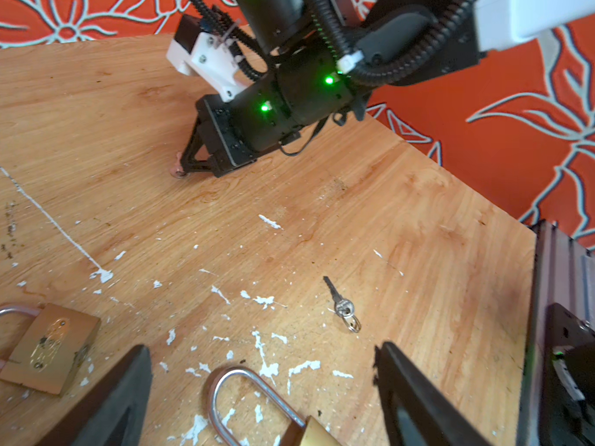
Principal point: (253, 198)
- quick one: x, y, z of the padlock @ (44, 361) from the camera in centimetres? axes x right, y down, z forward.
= (-14.4, 10.6, 19.4)
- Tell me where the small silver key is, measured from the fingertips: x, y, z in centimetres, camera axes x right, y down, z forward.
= (8.4, 6.0, 20.5)
